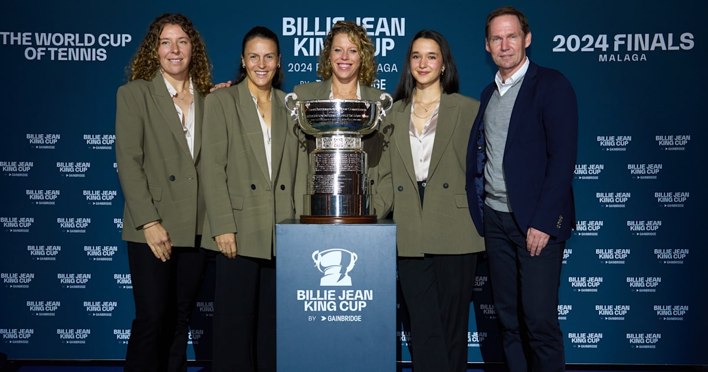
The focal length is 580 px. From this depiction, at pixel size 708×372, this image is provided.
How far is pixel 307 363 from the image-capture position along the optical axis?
2.21 metres

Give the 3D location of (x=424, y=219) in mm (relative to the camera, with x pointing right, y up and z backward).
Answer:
(356, -168, -2918)

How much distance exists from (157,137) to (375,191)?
114 centimetres

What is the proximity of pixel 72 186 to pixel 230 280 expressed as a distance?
1.77m

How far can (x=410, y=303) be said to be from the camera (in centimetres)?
303

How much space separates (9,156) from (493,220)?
3.21m

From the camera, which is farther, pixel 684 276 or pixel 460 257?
pixel 684 276

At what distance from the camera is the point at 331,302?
2.21 m

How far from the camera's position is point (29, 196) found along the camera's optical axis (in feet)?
12.8

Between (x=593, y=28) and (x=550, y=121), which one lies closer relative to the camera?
(x=550, y=121)

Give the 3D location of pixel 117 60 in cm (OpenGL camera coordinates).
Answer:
(-161, 85, -392)

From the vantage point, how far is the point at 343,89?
9.80 feet

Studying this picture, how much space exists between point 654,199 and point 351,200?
2.55 meters

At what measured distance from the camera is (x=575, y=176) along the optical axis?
3.91 metres

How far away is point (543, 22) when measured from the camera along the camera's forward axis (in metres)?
3.87

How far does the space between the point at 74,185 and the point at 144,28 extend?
3.83ft

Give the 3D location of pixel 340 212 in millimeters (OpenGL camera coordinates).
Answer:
(-55, -107, -2305)

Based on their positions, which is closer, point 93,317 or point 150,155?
point 150,155

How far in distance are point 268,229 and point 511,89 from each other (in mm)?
1400

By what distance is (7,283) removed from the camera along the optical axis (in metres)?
3.91

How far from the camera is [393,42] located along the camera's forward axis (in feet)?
12.7
